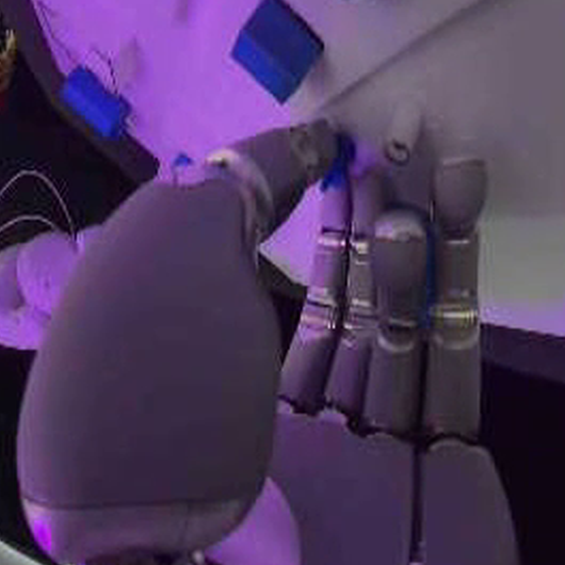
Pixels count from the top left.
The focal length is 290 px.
The blue block near (276,45): how wide? Reply in plain English. -> Just about 0.8 inches.
How far is the blue block near (276,45) from where the picture was taken? Reply in plain English. -> 3.0 inches or so.
